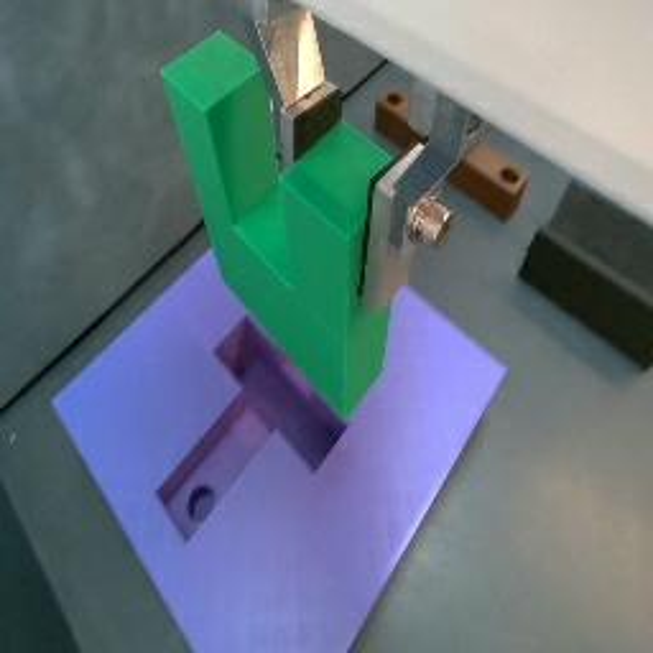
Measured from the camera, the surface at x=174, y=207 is 0.406m away.
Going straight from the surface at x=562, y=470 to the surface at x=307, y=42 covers 0.298m.
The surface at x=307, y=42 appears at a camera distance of 0.127m.
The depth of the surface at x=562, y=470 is 0.301m.
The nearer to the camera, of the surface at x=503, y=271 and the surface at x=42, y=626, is the surface at x=42, y=626.
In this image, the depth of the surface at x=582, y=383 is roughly 0.332m.
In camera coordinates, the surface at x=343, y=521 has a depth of 0.240m.
